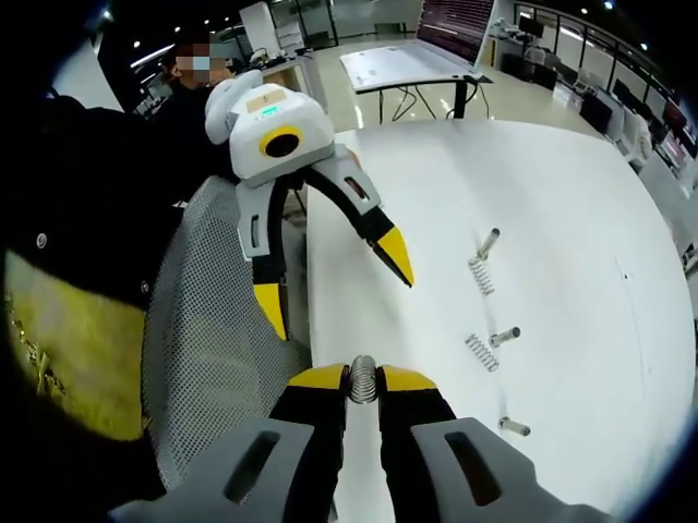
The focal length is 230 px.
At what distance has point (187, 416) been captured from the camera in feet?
0.430

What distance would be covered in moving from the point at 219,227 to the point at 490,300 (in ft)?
1.112

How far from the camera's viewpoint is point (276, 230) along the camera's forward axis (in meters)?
0.178

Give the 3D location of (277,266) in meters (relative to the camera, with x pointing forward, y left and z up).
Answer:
(0.170, 0.062, 0.000)

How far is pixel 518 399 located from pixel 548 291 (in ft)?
0.509

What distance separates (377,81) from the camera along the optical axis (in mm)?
325

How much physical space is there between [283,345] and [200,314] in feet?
0.376

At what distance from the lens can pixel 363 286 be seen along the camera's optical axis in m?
0.296

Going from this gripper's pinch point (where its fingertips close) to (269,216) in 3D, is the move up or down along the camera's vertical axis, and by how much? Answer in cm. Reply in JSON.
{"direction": "up", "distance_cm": 10.1}

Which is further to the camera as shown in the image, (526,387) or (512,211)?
(512,211)

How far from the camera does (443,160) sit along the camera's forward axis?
384 mm

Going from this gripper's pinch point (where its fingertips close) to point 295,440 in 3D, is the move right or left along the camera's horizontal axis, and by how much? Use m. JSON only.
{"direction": "left", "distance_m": 0.021}

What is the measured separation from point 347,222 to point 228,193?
7.05 inches

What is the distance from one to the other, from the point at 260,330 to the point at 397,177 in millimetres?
323

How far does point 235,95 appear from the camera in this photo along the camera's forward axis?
0.104 metres

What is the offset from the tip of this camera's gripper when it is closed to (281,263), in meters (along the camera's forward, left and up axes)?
(0.050, 0.064, 0.064)

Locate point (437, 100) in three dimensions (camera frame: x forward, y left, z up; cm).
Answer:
(189.1, -84.4, 176.2)

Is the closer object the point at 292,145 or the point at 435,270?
the point at 292,145

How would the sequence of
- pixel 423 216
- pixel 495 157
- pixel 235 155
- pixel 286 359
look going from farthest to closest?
pixel 495 157
pixel 423 216
pixel 286 359
pixel 235 155

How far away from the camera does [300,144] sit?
0.441 feet

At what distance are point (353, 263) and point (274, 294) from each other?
161 millimetres

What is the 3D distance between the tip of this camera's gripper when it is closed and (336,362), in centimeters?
14.5

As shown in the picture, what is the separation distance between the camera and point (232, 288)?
0.229 m

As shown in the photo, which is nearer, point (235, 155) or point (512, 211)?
point (235, 155)

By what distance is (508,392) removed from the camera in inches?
7.97

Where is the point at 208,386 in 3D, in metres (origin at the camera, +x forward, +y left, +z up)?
(0.167, 0.145, -0.117)

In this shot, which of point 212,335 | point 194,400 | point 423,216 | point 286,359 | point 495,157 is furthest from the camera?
point 495,157
